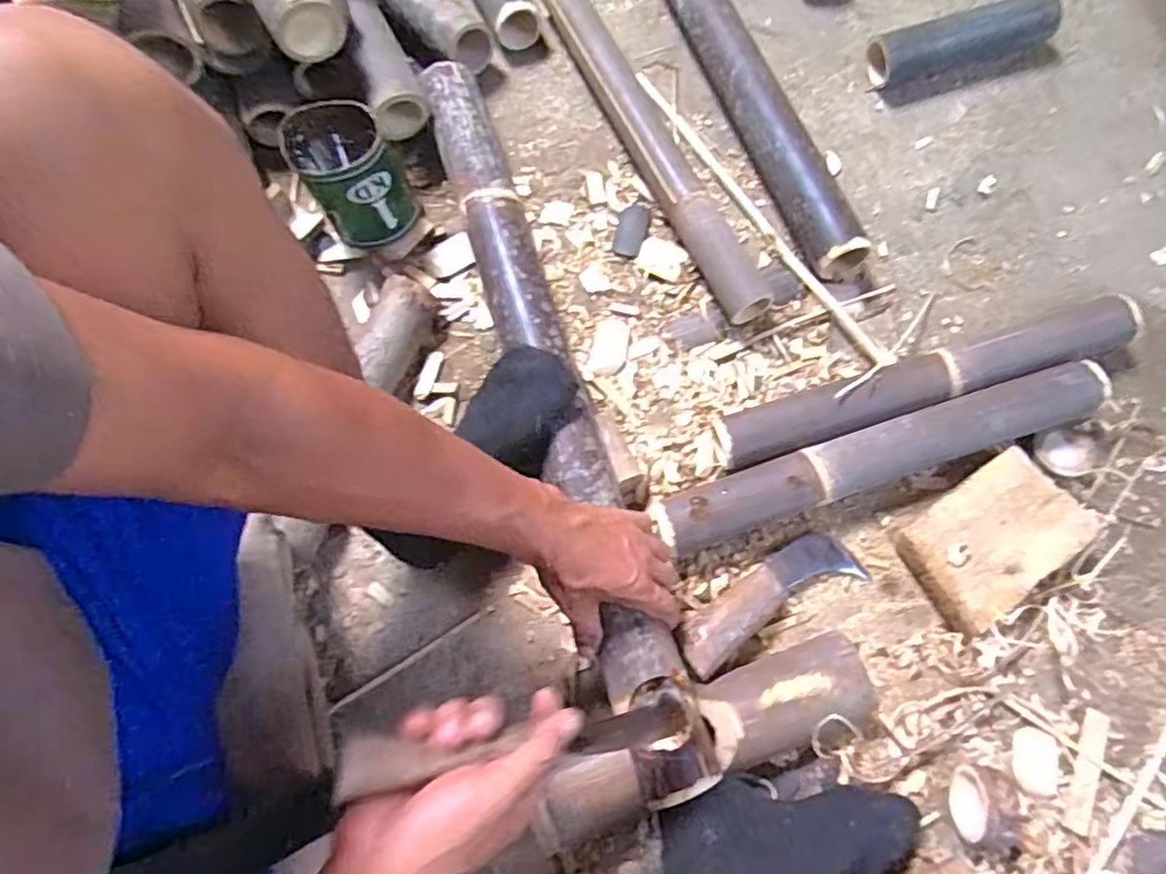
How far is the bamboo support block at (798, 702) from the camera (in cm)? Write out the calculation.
Opposite edges: (713, 732), (867, 672)
Real size across the line of sight ≈ 15.0 cm
Size in the image = √((867 − 713)² + (732 − 672)²) = 165 px
Focal length ≈ 650 px
Distance = focal length × real size ÷ size in the image = 650 × 15.0 ÷ 165 = 59.1 cm
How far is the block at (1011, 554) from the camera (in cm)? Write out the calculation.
Opposite edges: (930, 602), (1070, 492)
Real size across the line of sight ≈ 17.6 cm
Size in the image = √((1070 − 930)² + (602 − 492)²) = 178 px
Distance = focal length × real size ÷ size in the image = 650 × 17.6 ÷ 178 = 64.3 cm
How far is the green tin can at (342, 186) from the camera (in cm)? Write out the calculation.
Opposite edges: (305, 103), (400, 246)
Real size across the line of sight ≈ 19.3 cm
Size in the image = √((400 − 305)² + (246 − 103)²) = 172 px
Distance = focal length × real size ÷ size in the image = 650 × 19.3 ÷ 172 = 72.9 cm
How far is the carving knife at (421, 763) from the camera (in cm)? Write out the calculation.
Opposite edges: (334, 774), (680, 710)
Real size across the line of sight ≈ 22.1 cm
Size in the image = √((680 − 334)² + (774 − 710)²) = 352 px
Distance = focal length × real size ÷ size in the image = 650 × 22.1 ÷ 352 = 40.8 cm
